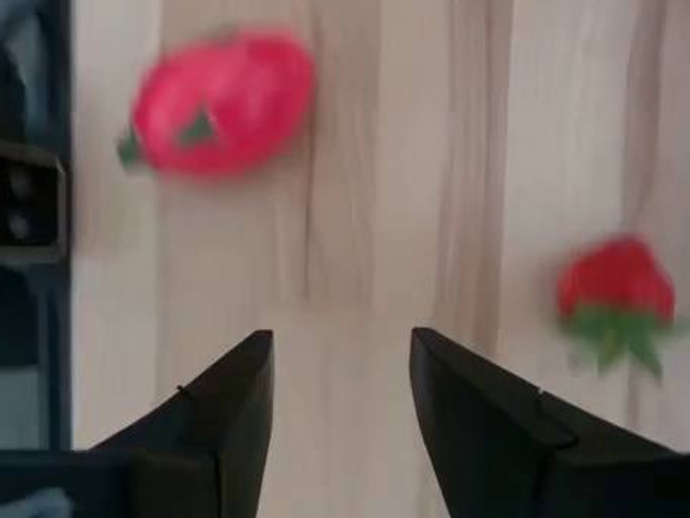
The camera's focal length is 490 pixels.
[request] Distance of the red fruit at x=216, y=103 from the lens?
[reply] 0.152 m
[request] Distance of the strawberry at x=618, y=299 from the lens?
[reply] 0.150 m
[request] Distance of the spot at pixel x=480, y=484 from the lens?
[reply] 0.075 m
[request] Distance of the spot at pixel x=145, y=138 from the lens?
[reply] 0.158 m
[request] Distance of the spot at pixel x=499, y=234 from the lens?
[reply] 0.184 m
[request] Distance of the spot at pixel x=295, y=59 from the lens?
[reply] 0.166 m
